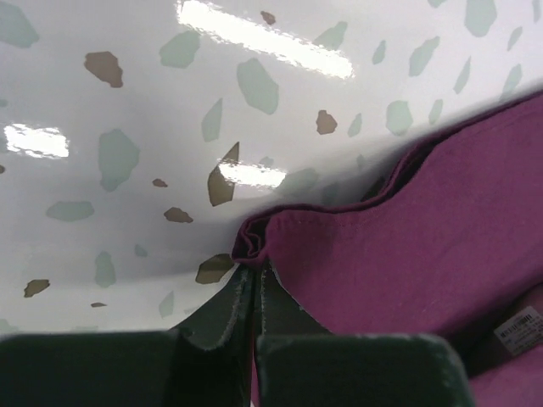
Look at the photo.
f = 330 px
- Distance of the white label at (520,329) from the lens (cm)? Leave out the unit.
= 27.6
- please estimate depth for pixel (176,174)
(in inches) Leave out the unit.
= 4.7
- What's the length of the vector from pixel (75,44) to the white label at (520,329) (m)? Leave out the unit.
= 0.353
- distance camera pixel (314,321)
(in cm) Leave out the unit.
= 7.8
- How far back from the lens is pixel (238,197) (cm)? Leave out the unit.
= 13.3
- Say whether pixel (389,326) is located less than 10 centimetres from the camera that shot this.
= No.
